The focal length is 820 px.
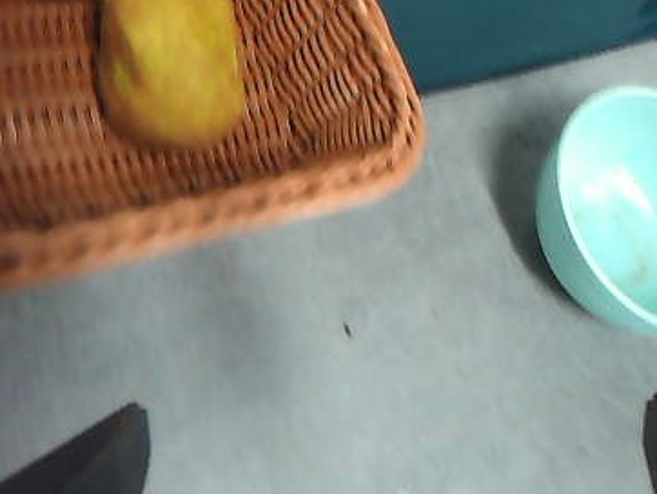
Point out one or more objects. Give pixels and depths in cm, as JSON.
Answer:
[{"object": "basket", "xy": [351, 131], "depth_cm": 34.6}, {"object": "yellowish fruit", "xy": [173, 53], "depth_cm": 31.1}]

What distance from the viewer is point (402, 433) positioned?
0.35m

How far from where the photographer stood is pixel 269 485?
1.073 feet

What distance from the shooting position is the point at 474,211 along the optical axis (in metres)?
0.40

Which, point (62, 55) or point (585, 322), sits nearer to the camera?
point (62, 55)

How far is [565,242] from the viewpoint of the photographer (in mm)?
355

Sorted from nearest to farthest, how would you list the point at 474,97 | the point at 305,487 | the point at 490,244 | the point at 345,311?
the point at 305,487
the point at 345,311
the point at 490,244
the point at 474,97

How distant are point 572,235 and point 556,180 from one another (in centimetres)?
2.9

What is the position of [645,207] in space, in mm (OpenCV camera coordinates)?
(169, -21, 429)

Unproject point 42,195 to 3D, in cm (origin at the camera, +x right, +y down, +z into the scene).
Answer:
(-11.0, -2.0, 33.0)

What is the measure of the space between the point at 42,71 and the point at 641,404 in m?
0.31

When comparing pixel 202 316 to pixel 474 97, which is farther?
pixel 474 97

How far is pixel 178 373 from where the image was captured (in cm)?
33.1

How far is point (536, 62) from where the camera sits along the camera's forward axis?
43.7 cm

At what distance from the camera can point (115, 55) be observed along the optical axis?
0.31 m

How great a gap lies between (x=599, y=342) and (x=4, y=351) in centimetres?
26.4

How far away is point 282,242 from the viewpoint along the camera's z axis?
1.190ft

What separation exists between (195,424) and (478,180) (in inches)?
7.11
